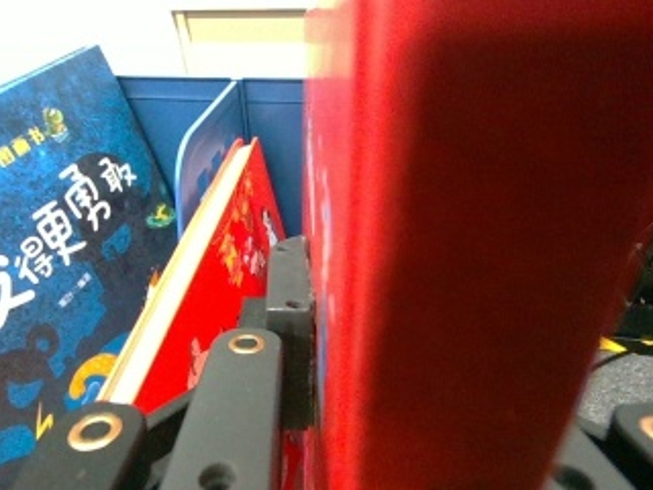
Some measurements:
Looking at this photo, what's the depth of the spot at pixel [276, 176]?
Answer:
0.263 metres.
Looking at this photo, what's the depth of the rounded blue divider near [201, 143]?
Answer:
0.188 metres.
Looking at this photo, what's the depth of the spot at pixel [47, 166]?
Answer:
0.192 metres.
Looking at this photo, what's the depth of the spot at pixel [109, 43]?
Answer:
1.329 metres.
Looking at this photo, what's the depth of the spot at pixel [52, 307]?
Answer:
0.193 metres.
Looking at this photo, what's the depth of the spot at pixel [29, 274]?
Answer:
0.183 metres.
